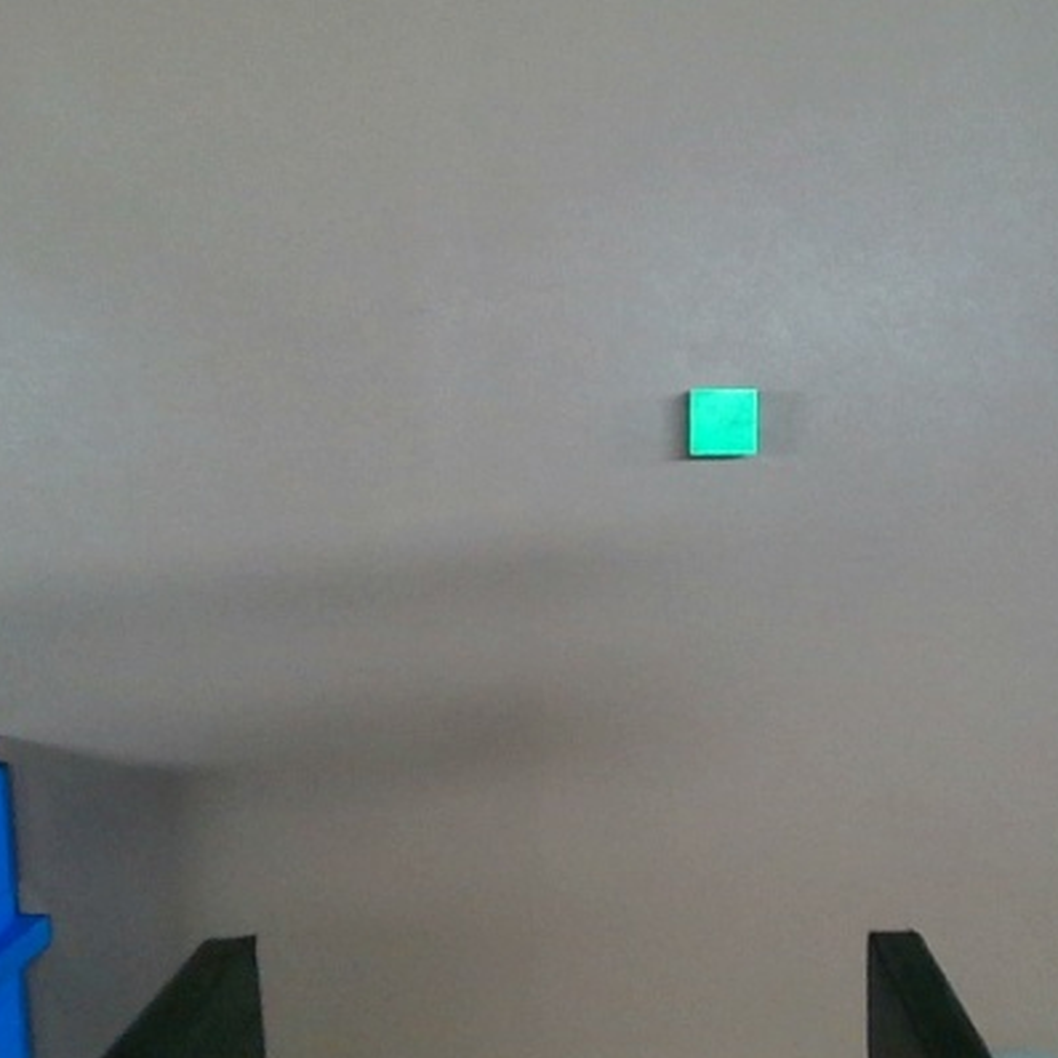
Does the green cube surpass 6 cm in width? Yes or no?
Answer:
no
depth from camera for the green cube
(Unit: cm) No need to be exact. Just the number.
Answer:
55
